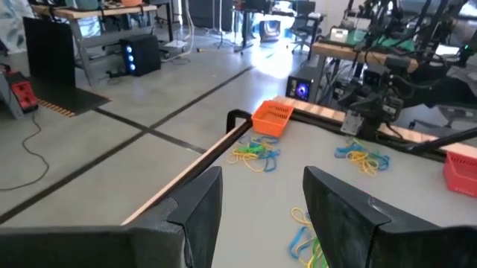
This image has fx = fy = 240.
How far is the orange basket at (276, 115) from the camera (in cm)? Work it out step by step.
Actual size ≈ 11.7 cm
Opposite edges: (254, 113), (286, 123)
Apparent size = sqrt((286 - 254)^2 + (123 - 113)^2) = 34 px
Depth = focal length * actual size / apparent size = 240 * 11.7 / 34 = 82.6 cm
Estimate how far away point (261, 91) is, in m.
3.056
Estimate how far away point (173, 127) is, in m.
2.273
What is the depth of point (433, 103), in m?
1.789
